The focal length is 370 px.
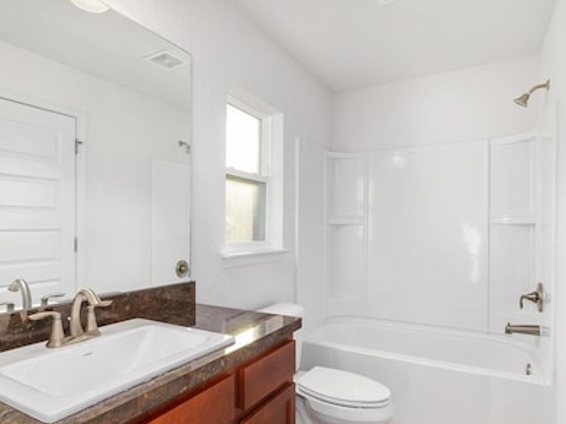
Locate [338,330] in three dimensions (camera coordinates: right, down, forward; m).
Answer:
(0.46, 1.01, 3.12)

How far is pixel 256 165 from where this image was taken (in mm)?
2536

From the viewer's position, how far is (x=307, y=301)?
282 cm

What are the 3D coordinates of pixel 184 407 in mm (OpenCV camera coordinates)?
(-239, 473, 866)

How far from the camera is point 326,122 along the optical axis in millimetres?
3322

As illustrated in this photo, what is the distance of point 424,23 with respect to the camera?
7.62ft

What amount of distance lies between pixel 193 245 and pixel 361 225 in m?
1.90

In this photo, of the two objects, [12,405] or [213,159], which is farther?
[213,159]

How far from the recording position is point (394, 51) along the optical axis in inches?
105

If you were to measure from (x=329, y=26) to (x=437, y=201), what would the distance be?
1.56m

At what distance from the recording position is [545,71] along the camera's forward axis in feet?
7.95

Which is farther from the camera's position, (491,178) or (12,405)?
(491,178)

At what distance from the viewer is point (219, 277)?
1.88m

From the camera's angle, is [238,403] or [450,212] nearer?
[238,403]

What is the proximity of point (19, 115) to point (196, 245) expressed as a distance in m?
0.85

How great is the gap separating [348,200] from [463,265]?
1.05m

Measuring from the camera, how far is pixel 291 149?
2.66 meters

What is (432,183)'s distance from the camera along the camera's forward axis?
3.02 metres

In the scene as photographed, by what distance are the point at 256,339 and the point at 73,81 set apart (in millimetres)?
1081

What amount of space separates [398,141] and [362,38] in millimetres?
987

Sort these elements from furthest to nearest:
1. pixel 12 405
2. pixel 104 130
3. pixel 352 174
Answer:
pixel 352 174 → pixel 104 130 → pixel 12 405

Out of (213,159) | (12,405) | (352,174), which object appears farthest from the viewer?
(352,174)

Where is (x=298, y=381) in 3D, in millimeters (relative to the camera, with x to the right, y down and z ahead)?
(83, 926, 1979)
